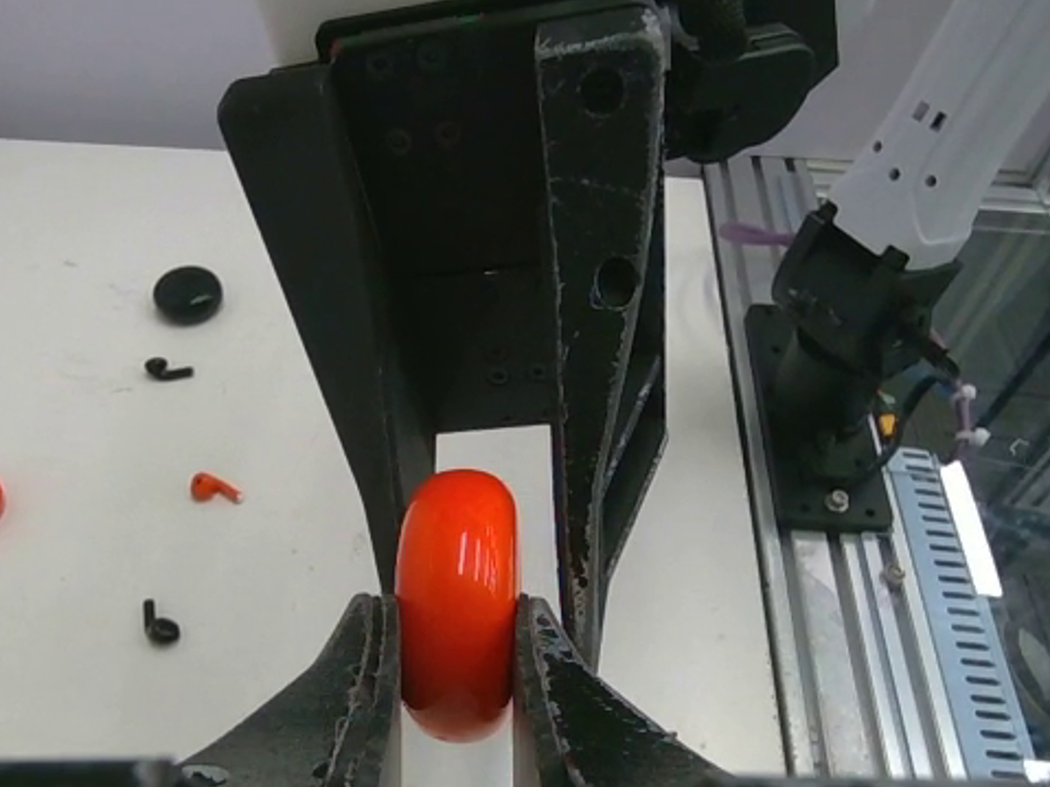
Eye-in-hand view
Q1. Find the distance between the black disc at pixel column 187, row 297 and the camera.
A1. roughly 24.1 in

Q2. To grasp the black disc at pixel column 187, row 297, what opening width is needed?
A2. roughly 1.9 in

